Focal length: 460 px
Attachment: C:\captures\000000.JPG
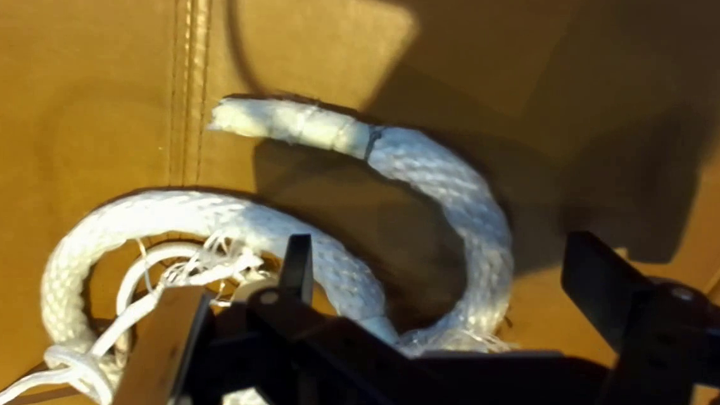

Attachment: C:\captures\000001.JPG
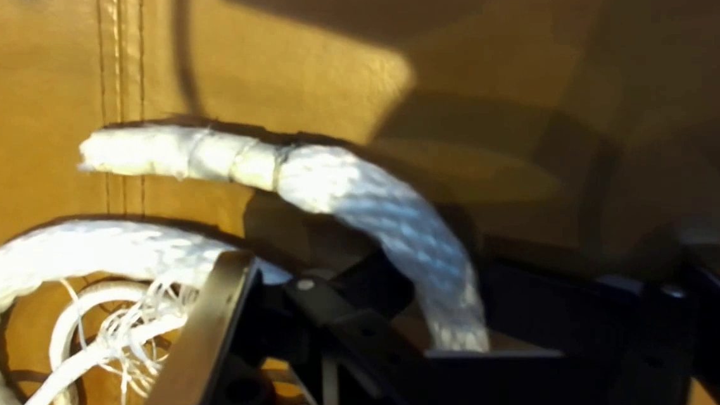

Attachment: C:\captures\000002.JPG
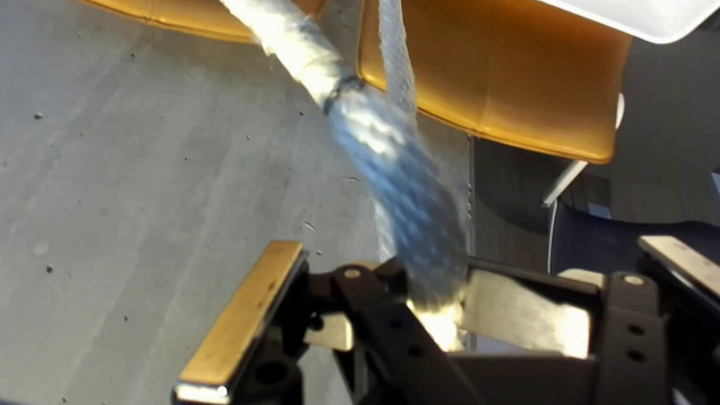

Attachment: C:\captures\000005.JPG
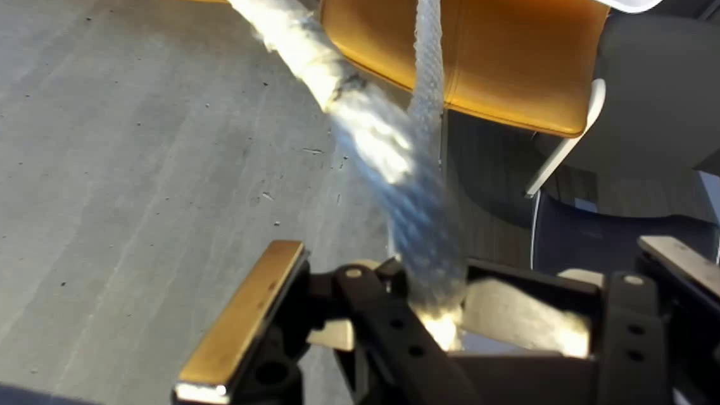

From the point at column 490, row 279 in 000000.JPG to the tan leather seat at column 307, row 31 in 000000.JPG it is 11.1 cm.
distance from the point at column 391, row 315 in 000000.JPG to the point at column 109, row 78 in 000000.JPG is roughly 14.7 cm
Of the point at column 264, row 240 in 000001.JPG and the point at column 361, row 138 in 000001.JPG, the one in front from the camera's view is the point at column 361, row 138 in 000001.JPG.
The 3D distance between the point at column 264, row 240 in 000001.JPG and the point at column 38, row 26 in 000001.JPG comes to 8.8 cm.
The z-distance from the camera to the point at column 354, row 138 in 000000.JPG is 16.8 cm.
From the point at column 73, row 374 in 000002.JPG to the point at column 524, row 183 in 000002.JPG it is 124.9 cm.
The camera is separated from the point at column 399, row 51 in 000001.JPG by 12.3 cm.
